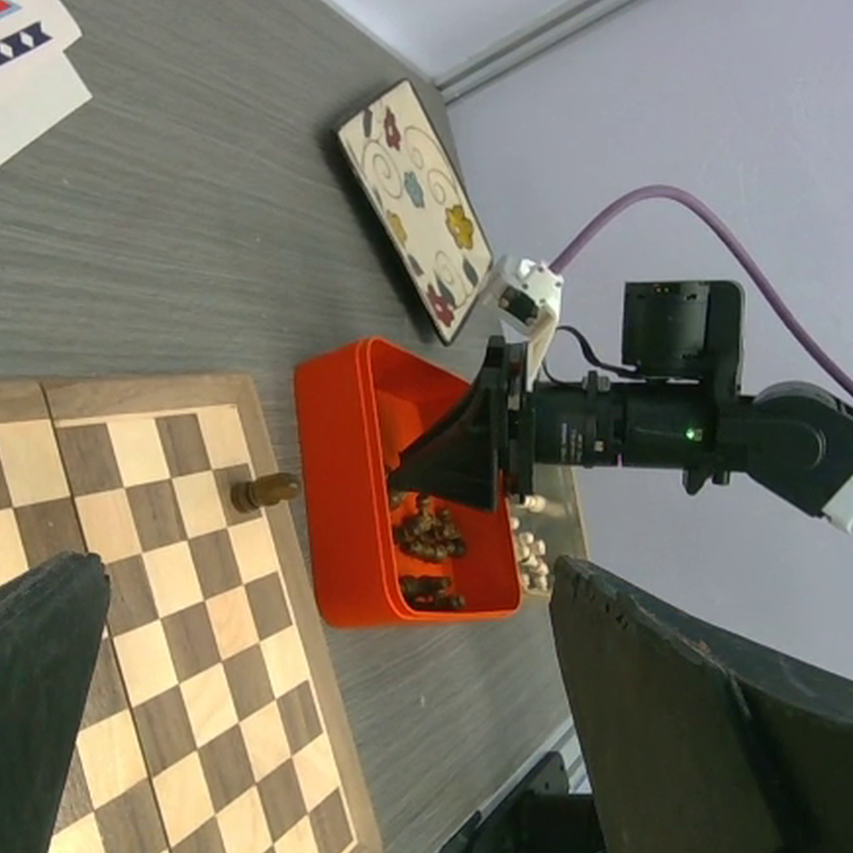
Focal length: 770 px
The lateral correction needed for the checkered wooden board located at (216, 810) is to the left.
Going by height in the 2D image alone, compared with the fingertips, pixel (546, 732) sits lower.
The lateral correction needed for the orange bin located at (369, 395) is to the right.
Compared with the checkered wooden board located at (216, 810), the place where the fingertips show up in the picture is higher.
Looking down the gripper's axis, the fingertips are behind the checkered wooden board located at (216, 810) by 0.9 inches.
